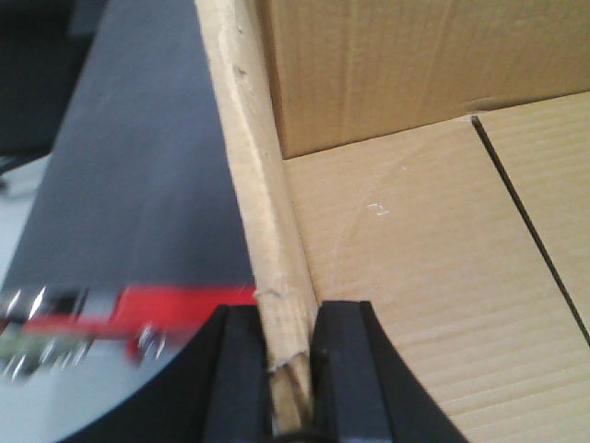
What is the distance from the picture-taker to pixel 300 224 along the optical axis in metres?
0.302

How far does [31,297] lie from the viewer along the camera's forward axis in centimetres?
49.3

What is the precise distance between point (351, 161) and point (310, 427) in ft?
0.846

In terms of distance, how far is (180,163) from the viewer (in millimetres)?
577

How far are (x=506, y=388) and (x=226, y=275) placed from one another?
0.973 feet

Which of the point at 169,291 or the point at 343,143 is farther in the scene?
the point at 169,291

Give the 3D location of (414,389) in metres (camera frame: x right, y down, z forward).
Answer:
(0.022, 0.031, 0.076)

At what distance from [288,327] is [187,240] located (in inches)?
17.24

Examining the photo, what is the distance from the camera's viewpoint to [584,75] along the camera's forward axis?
0.316 m

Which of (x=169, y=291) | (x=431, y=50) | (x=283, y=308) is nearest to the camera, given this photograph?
(x=283, y=308)

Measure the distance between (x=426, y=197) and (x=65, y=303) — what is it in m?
0.396

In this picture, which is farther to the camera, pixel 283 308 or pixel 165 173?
pixel 165 173

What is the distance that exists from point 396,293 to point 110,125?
18.90 inches

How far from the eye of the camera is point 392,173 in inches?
12.64

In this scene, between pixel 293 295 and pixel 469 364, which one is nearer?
pixel 293 295

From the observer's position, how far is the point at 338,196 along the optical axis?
314 mm

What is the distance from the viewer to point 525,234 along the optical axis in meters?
0.299

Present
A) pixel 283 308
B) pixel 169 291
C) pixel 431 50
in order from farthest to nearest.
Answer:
pixel 169 291, pixel 431 50, pixel 283 308

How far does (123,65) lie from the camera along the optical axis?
67.4cm

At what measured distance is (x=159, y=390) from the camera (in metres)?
0.074

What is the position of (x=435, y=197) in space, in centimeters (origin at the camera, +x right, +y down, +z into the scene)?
(10.3, -0.3, 31.3)

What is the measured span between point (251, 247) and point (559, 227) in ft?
0.893

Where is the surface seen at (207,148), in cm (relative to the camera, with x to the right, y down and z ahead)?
(-10.0, -7.0, 59.0)
